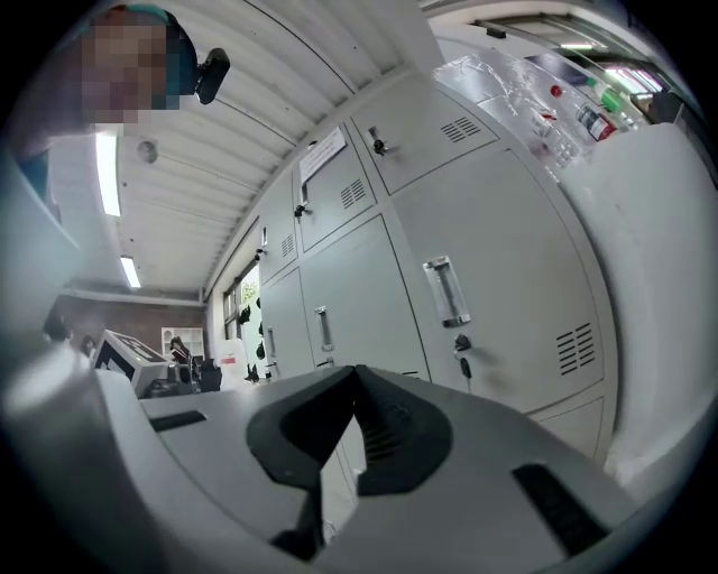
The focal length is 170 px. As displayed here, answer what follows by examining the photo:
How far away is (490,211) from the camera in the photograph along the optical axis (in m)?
0.224

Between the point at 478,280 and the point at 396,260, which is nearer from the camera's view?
the point at 478,280

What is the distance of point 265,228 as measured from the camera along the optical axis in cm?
69.0

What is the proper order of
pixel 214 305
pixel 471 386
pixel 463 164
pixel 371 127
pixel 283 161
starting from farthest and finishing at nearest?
pixel 214 305, pixel 283 161, pixel 371 127, pixel 463 164, pixel 471 386

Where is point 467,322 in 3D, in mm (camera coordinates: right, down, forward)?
(167, 61, 231)

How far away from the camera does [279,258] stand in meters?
0.576

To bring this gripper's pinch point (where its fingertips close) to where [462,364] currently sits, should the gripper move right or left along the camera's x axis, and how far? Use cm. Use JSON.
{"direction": "right", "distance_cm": 14.4}

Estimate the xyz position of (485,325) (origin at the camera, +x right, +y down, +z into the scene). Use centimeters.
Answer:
(18.9, 6.4, 21.4)

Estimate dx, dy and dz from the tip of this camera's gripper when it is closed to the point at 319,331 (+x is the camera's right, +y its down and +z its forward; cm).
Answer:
(-9.4, 7.1, 31.2)

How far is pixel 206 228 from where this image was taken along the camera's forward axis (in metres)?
1.911

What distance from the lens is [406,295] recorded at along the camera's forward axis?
11.78 inches

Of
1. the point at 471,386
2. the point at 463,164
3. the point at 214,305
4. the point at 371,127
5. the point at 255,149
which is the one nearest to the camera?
the point at 471,386

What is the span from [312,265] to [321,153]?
0.420 meters

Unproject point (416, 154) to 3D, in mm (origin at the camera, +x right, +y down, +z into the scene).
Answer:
(128, -285, 310)

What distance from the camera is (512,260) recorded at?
0.663ft

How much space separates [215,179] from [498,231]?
2.360m

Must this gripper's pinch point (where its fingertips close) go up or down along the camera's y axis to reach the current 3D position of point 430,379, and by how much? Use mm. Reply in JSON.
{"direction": "down", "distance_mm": 114}

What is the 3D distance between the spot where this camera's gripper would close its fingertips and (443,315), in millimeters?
208

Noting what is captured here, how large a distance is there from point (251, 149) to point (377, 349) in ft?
6.608

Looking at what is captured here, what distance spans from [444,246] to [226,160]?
6.934ft

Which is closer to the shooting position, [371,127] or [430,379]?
[430,379]

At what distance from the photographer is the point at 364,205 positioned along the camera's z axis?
379mm

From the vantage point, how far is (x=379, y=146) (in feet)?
1.113

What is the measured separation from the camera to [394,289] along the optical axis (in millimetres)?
314

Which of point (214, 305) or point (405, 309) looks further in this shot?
point (214, 305)

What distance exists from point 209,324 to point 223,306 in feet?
2.148

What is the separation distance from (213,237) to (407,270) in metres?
3.072
